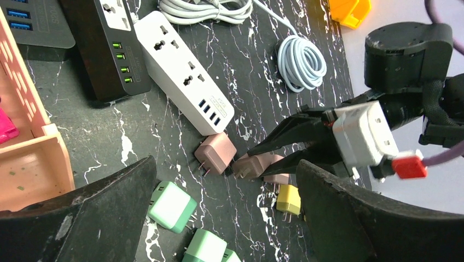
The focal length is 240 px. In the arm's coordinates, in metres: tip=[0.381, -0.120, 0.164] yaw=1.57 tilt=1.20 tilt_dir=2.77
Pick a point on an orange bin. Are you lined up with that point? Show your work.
Orange bin: at (36, 172)
Spot straight below the gripper: (131, 167)
Gap right in the picture ~ -0.081 m
Gap up in the picture ~ -0.007 m
Picture right, in the arm's axes = (cos(yaw), sin(yaw)) = (cos(1.57), sin(1.57)) = (0.001, 1.000)
Picture up, in the arm's axes = (-sin(yaw), cos(yaw)) = (-1.000, 0.001)
Move = gap right * picture right + gap up * picture up = -0.081 * (0.001, 1.000) + (-0.007) * (-1.000, 0.001) = (0.007, -0.081) m
New position = tip + move = (0.381, -0.120) + (0.007, -0.081) = (0.388, -0.201) m
Distance to move = sqrt(0.007**2 + (-0.081)**2) = 0.081 m
Lined up (within 0.02 m)? 0.081 >= 0.02, so no
